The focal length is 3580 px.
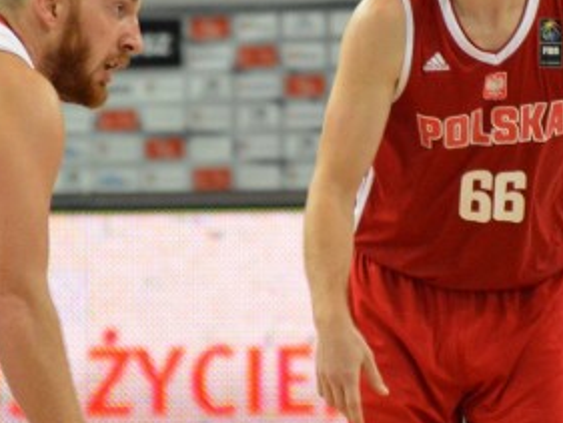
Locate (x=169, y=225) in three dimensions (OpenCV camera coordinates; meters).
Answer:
(-0.52, 0.07, 16.65)

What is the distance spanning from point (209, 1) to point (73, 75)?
40.9 ft

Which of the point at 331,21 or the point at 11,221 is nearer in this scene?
the point at 11,221

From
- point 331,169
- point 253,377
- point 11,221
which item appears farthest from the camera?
point 253,377

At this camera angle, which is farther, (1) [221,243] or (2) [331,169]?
(1) [221,243]

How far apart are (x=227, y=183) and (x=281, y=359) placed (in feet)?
5.54

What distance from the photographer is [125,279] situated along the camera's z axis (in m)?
16.6

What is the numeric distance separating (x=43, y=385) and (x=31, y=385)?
0.06ft

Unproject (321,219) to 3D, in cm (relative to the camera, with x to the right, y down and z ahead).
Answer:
(9, 2, 764)

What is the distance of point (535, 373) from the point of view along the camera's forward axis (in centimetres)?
808

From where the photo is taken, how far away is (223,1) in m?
18.2

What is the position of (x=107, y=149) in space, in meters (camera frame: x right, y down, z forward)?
(-0.87, -0.31, 17.83)

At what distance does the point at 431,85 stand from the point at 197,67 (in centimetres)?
981

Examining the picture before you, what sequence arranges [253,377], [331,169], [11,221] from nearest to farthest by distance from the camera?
[11,221], [331,169], [253,377]

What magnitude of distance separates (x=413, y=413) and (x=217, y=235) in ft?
28.1

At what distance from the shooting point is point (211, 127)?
17748 mm

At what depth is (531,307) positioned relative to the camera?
8184 mm

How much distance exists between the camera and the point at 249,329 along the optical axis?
16.4m

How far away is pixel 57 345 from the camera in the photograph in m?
5.12

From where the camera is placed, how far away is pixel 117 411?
16.4 meters

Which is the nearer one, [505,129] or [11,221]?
[11,221]

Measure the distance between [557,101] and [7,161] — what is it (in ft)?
10.3

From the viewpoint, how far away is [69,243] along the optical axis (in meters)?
16.7
